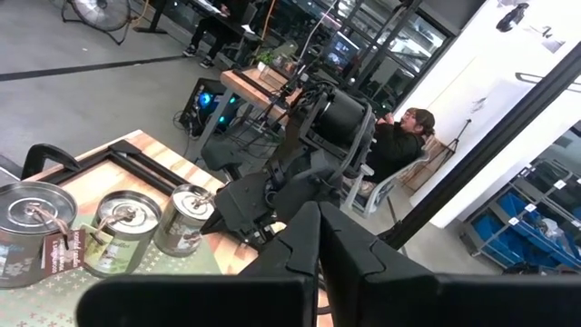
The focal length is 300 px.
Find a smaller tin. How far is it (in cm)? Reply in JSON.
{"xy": [188, 210], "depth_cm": 45.1}
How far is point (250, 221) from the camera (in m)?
0.350
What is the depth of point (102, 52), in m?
3.160
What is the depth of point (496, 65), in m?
3.899
